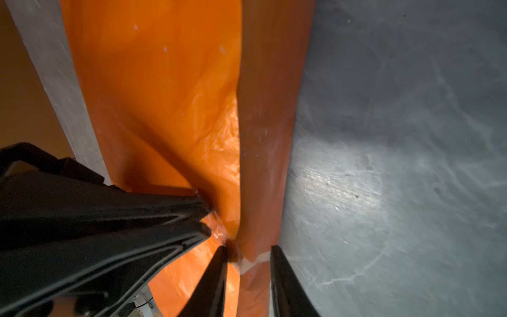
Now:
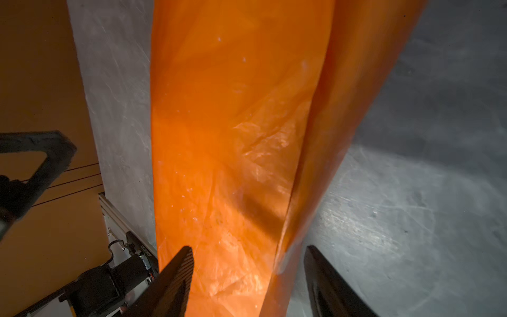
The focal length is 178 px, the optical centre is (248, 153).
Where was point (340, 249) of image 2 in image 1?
[301, 219]
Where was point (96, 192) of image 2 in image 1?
hidden
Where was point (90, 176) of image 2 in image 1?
hidden
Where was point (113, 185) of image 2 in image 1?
hidden
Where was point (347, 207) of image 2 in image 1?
[302, 178]
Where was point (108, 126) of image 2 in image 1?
[73, 118]
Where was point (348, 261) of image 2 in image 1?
[309, 230]
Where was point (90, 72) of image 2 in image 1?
[41, 59]
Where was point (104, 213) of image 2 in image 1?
hidden
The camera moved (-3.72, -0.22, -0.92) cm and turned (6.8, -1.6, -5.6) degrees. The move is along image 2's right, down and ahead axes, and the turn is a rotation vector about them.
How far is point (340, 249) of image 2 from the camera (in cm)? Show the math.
In image 1: (301, 219)
Lens distortion: small, but non-square pixels can throw off triangulation
Depth ≈ 15.7 cm
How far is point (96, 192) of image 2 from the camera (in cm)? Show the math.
In image 1: hidden, so can't triangulate
Depth ≈ 59.4 cm
